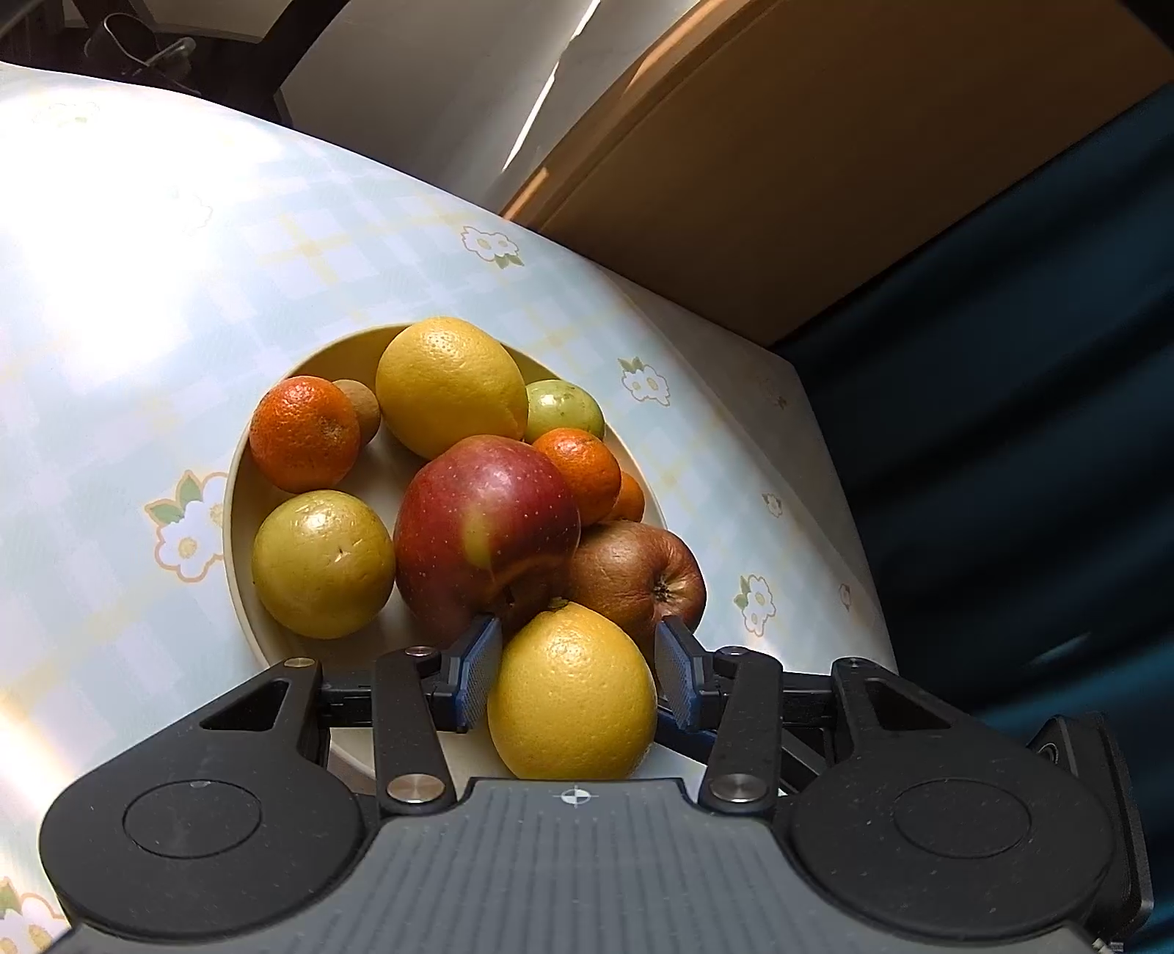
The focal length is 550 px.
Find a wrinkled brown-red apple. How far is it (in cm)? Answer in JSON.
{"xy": [639, 573], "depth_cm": 19.6}
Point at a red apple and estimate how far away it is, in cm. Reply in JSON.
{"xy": [485, 529], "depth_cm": 15.3}
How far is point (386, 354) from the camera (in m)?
0.191
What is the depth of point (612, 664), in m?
0.151
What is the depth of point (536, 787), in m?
0.062
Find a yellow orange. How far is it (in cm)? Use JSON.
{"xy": [573, 690], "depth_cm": 14.8}
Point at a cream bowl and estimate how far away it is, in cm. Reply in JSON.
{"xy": [243, 470], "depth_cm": 15.1}
